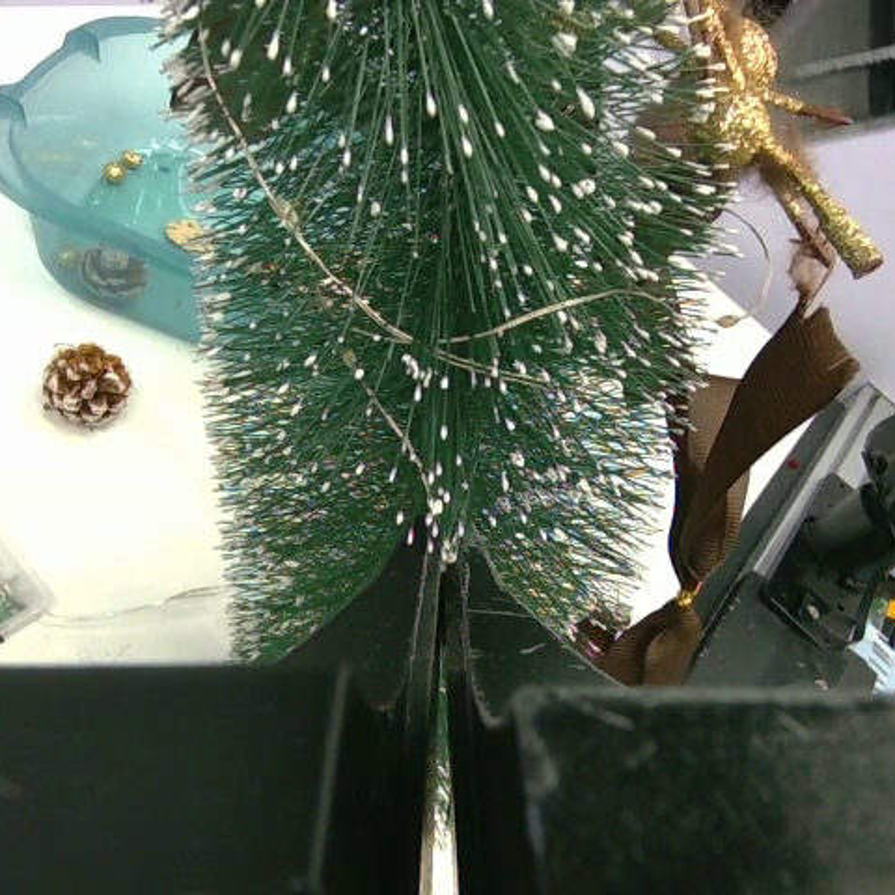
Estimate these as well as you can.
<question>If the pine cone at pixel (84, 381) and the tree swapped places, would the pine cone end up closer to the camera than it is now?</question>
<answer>yes</answer>
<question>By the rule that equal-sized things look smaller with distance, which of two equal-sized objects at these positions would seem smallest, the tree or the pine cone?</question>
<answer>the pine cone</answer>
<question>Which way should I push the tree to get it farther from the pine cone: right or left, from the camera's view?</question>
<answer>right</answer>
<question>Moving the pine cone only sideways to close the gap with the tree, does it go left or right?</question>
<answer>right</answer>
